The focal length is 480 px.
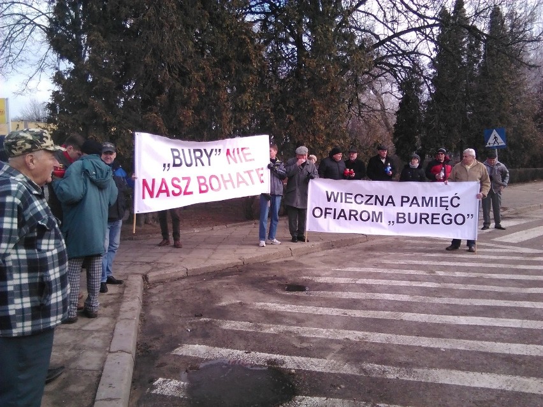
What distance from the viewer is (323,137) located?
12.8 metres

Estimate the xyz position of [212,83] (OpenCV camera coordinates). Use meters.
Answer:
(-1.34, -2.73, 10.88)

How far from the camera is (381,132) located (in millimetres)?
24562

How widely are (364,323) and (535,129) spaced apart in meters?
31.3

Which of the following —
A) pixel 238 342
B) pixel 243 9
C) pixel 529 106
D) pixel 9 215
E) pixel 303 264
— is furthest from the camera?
pixel 529 106

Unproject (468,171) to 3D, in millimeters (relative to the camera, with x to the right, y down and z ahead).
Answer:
(3804, -627, 9242)

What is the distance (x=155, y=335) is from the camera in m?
5.03

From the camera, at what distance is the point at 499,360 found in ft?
14.1

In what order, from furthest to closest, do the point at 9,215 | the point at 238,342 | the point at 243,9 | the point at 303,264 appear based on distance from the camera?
the point at 243,9, the point at 303,264, the point at 238,342, the point at 9,215

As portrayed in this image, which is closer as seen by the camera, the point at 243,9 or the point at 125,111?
the point at 125,111

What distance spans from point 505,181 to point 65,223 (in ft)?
36.0

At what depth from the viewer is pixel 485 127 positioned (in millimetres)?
16422

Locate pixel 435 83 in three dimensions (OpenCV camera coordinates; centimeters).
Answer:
(543, -398, 1584)

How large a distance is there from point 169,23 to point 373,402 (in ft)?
28.4

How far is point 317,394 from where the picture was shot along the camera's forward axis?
3691mm

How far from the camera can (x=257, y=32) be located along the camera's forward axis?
12305 mm

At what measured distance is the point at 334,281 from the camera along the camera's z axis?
7.02m

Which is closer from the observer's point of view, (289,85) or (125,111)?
(125,111)

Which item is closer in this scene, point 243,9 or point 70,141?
point 70,141

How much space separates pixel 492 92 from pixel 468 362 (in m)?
13.6

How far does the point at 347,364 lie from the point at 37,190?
9.69ft

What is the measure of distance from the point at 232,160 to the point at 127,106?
3.18m

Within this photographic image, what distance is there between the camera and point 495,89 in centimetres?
1567
